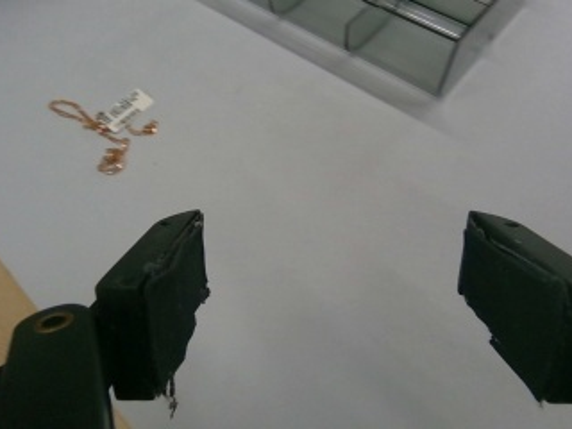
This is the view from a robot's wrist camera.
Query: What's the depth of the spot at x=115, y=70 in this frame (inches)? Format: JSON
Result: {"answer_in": 9.8}
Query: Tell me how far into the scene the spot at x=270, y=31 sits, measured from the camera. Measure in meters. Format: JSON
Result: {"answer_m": 0.256}
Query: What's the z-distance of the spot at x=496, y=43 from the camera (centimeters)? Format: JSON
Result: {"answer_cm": 24.0}
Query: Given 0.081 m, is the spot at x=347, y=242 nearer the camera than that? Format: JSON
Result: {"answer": false}
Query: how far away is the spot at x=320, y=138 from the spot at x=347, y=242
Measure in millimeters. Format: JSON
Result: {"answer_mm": 63}
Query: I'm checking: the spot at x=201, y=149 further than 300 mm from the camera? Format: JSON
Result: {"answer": false}
